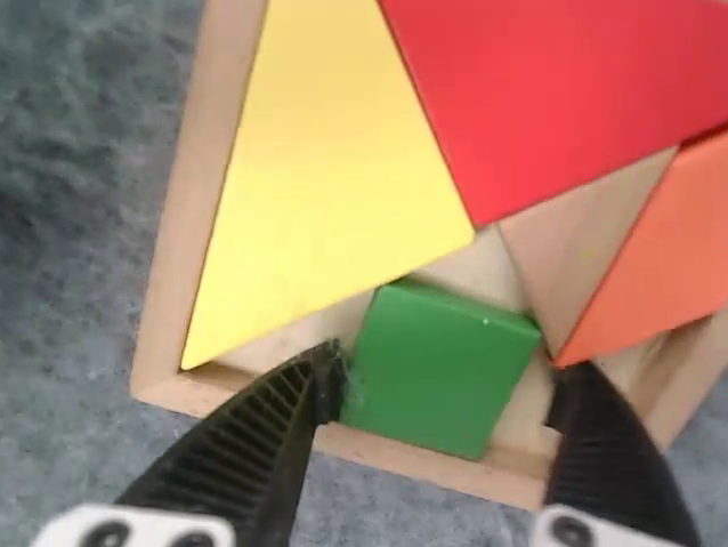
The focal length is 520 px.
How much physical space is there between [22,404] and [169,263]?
5.7 cm

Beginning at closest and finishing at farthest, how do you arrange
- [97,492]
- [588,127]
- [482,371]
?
[588,127], [482,371], [97,492]

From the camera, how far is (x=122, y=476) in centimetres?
13.4

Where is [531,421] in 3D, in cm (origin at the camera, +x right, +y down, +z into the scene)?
(4.1, 3.6, 12.7)

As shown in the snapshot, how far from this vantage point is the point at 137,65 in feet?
0.324

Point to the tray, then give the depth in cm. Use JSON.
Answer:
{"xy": [170, 376], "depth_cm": 11.9}

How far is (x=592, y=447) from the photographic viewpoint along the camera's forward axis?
0.089 m

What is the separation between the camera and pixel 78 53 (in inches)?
3.87

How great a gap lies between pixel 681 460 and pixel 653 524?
7.0 centimetres

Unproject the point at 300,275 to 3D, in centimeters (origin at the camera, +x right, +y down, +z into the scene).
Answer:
(-1.3, 0.0, 10.9)

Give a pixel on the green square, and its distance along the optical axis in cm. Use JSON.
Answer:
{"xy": [444, 367], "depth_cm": 11.5}

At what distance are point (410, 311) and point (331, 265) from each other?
1.9 centimetres

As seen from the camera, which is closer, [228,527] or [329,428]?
[228,527]

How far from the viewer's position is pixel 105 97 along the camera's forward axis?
3.98 inches

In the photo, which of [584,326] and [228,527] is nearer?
[228,527]

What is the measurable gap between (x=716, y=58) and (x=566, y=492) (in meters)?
0.077

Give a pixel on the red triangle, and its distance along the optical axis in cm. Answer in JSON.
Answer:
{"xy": [548, 93], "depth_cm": 9.2}

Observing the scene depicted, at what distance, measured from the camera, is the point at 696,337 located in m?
0.110

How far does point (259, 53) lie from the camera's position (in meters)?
0.092

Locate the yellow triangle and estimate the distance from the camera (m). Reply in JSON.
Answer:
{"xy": [329, 171], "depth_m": 0.100}

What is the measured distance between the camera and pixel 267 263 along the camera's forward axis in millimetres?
108
